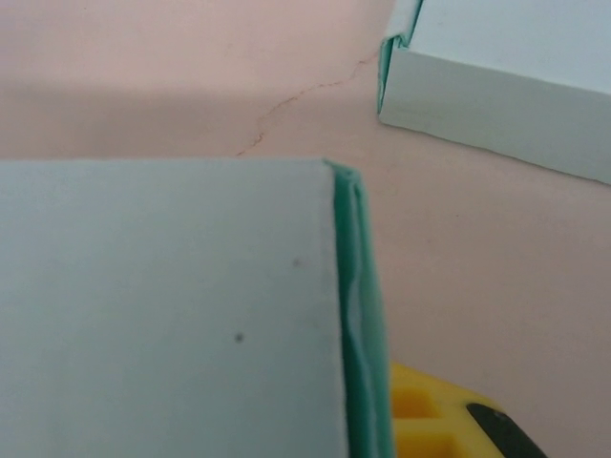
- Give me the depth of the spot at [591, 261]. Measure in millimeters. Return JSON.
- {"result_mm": 123}
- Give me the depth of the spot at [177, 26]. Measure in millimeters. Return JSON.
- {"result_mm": 165}
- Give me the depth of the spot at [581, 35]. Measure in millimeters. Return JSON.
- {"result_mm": 99}
